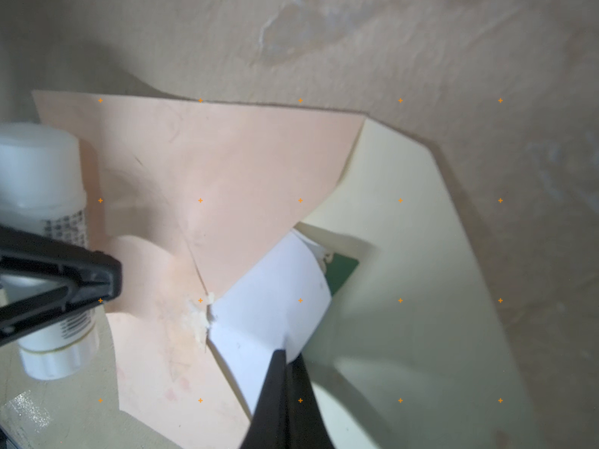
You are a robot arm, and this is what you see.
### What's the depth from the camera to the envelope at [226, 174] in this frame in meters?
0.088 m.

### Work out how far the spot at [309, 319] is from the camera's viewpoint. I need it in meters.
0.088 m.

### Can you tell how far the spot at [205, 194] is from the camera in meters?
0.092 m.

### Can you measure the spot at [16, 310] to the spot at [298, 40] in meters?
0.117 m.

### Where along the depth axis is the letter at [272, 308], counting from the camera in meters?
0.092 m.

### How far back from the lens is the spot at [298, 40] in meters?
0.072 m.

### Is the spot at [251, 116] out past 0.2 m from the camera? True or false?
False.

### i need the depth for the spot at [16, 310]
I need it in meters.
0.077 m.

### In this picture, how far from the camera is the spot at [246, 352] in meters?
0.102 m.

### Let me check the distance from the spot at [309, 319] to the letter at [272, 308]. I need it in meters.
0.014 m.

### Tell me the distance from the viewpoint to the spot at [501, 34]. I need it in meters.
0.058 m.

